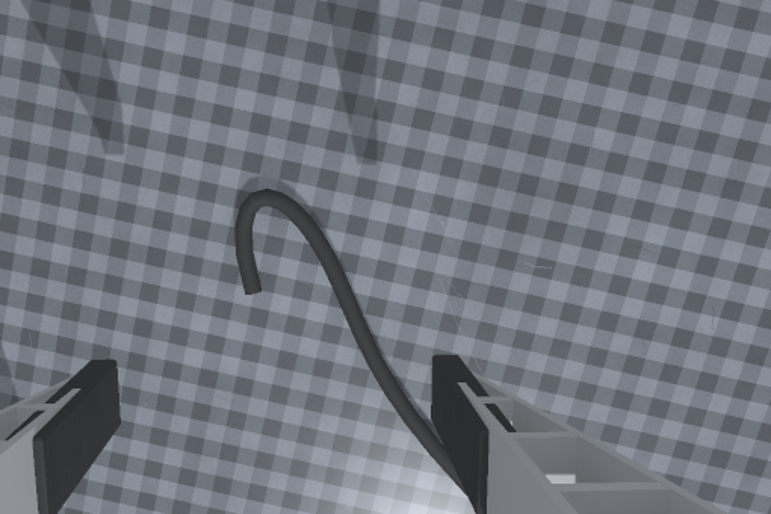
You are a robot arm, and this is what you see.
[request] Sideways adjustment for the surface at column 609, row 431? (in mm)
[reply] 135 millimeters right
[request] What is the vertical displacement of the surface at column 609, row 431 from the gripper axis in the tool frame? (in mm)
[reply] 48 millimeters down
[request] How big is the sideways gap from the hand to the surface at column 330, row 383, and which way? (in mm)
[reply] 18 millimeters right
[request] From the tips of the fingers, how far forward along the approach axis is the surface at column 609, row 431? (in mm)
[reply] 64 millimeters
